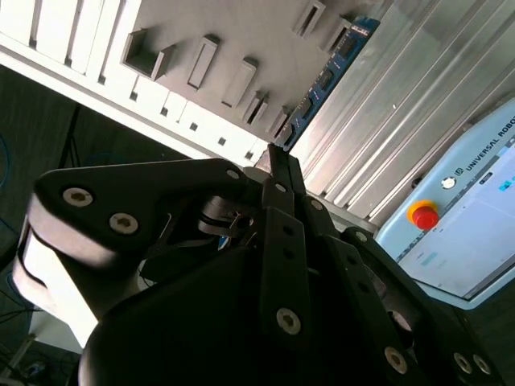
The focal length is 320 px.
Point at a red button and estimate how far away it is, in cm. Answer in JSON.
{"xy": [424, 216], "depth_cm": 39.3}
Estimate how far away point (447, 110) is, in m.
0.376
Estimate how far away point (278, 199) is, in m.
0.117
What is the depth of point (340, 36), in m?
0.318
